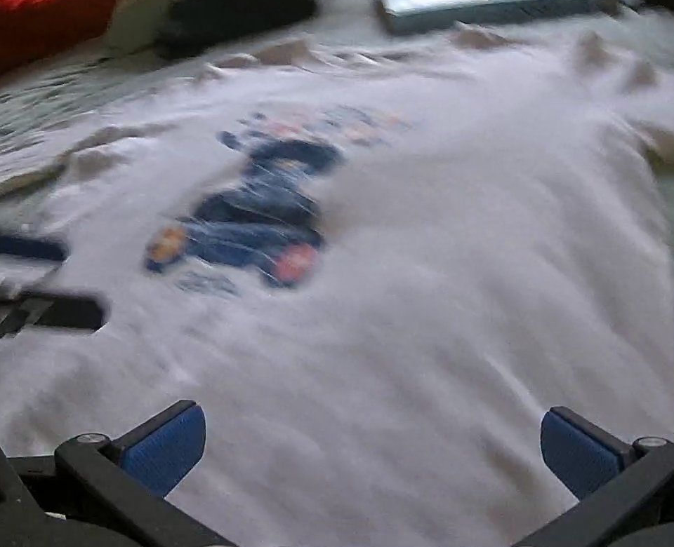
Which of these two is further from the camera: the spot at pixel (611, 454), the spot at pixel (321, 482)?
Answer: The spot at pixel (321, 482)
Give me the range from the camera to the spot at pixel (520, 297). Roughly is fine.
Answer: Roughly 203 mm
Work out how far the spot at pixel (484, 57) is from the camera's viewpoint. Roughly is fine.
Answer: Roughly 384 mm
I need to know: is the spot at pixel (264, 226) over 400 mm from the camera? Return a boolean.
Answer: False
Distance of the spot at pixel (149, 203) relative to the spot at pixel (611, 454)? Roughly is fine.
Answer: Roughly 302 mm
